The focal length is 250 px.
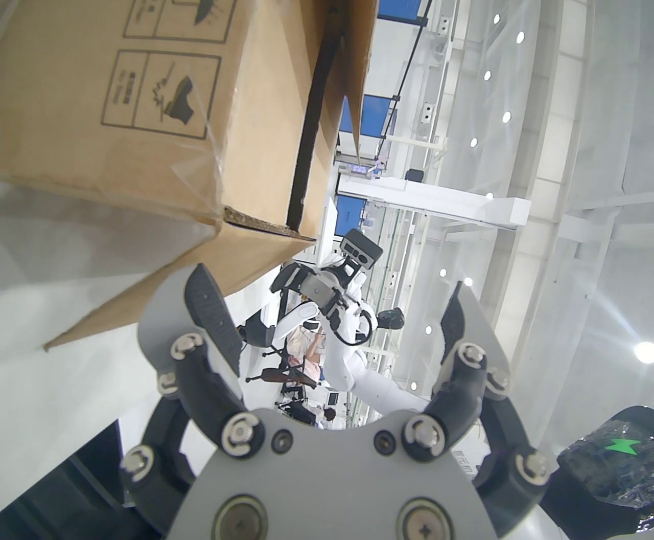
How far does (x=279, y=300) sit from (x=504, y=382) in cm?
219.7

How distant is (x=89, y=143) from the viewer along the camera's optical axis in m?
0.098

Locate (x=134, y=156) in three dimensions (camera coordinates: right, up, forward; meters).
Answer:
(-0.083, 0.047, 0.097)

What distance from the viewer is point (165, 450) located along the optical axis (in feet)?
0.226

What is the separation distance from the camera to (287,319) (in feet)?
7.080

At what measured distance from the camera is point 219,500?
2.06 inches

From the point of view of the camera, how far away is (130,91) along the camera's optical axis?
0.308ft

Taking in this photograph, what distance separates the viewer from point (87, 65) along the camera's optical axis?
3.74 inches

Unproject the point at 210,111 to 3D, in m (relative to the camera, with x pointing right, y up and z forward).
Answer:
(-0.048, 0.062, 0.092)

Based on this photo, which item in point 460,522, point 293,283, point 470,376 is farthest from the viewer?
point 293,283

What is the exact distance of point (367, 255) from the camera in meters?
0.391

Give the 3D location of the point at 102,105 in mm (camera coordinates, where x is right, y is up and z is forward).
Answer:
(-98, 70, 96)

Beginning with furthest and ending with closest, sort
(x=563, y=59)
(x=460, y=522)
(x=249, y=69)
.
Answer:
(x=563, y=59)
(x=249, y=69)
(x=460, y=522)

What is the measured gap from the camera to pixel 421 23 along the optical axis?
7.268 feet

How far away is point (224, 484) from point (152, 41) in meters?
0.156

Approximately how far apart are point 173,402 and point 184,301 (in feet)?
0.111

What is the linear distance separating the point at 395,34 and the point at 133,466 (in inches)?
139.23

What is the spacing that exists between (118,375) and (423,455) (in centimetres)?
33.4

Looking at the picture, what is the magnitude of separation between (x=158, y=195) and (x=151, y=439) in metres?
0.089

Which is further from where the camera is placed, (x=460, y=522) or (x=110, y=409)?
(x=110, y=409)

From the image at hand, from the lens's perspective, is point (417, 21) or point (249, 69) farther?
point (417, 21)

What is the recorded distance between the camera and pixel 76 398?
0.209 meters
